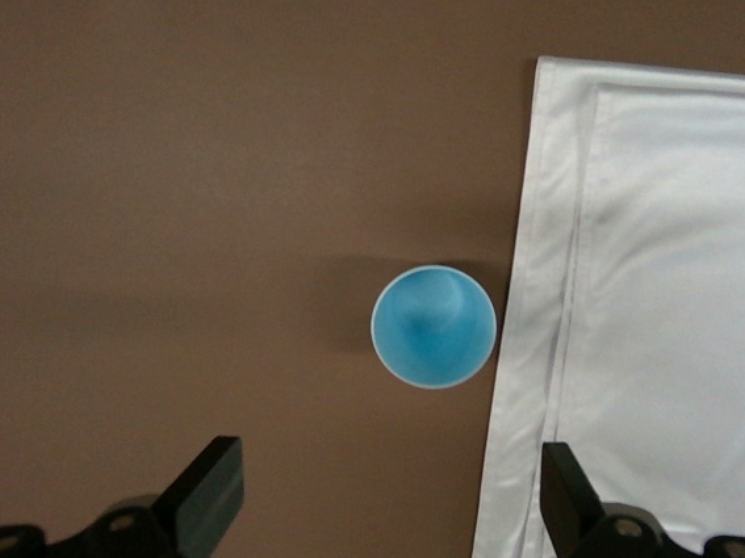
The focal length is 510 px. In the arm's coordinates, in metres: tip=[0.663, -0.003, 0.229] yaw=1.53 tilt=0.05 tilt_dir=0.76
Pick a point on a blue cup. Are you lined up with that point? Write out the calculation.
Blue cup: at (434, 319)
Spot straight below the gripper: (401, 317)
Error right in the picture ≈ 0.025 m
Error up in the picture ≈ -0.003 m
Picture right, in the arm's axes = (cos(yaw), sin(yaw)) = (cos(1.53), sin(1.53)) = (0.041, 0.999)
Picture up, in the arm's axes = (-sin(yaw), cos(yaw)) = (-0.999, 0.041)
Move = error right × picture right + error up × picture up = 0.025 × (0.041, 0.999) + (-0.003) × (-0.999, 0.041) = (0.004, 0.025) m
New position = tip + move = (0.663, -0.003) + (0.004, 0.025) = (0.667, 0.022) m
Length of the move = √(0.004² + 0.025²) = 0.025 m
Lined up (within 0.02 m)? 0.025 ≥ 0.02, so no
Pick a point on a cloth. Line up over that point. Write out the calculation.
Cloth: at (673, 326)
Spot straight below the gripper: (401, 317)
Error right in the picture ≈ 0.214 m
Error up in the picture ≈ -0.013 m
Picture right, in the arm's axes = (cos(yaw), sin(yaw)) = (cos(1.53), sin(1.53)) = (0.041, 0.999)
Picture up, in the arm's axes = (-sin(yaw), cos(yaw)) = (-0.999, 0.041)
Move = error right × picture right + error up × picture up = 0.214 × (0.041, 0.999) + (-0.013) × (-0.999, 0.041) = (0.022, 0.213) m
New position = tip + move = (0.663, -0.003) + (0.022, 0.213) = (0.685, 0.210) m
Length of the move = √(0.022² + 0.213²) = 0.214 m
Lined up before moving (within 0.02 m)? 0.214 ≥ 0.02, so no
